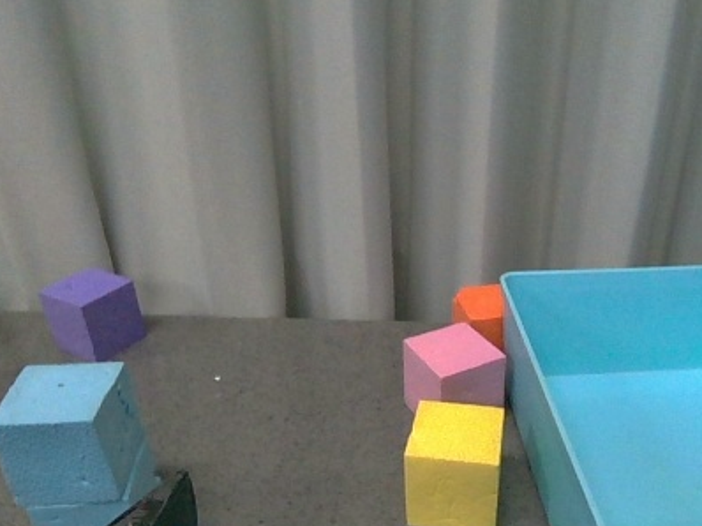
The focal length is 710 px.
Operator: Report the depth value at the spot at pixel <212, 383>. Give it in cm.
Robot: I'd say 62.0 centimetres.
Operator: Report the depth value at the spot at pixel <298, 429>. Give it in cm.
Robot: I'd say 55.1 centimetres.
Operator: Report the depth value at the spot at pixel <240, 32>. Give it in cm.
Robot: I'd say 61.9 centimetres.
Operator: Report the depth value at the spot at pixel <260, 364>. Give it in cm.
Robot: I'd say 64.3 centimetres.
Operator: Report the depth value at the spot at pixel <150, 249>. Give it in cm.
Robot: I'd say 73.3 centimetres.
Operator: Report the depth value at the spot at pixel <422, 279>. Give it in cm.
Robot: I'd say 73.5 centimetres.
